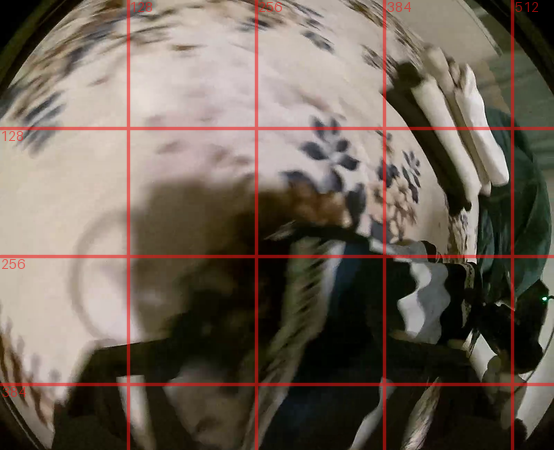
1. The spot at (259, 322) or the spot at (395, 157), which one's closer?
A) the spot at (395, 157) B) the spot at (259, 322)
B) the spot at (259, 322)
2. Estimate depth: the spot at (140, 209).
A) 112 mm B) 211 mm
A) 112 mm
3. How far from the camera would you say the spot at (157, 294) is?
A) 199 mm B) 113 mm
B) 113 mm
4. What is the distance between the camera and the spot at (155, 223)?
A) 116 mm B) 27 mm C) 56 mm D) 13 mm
A) 116 mm
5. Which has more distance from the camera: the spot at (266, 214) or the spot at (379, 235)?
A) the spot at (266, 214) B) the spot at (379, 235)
B) the spot at (379, 235)
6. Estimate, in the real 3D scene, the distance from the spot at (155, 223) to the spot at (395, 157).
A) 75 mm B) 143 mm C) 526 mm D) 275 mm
D) 275 mm
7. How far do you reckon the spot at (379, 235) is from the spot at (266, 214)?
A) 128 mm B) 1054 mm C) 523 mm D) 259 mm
A) 128 mm
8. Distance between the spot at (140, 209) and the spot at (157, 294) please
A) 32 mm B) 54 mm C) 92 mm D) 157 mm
B) 54 mm
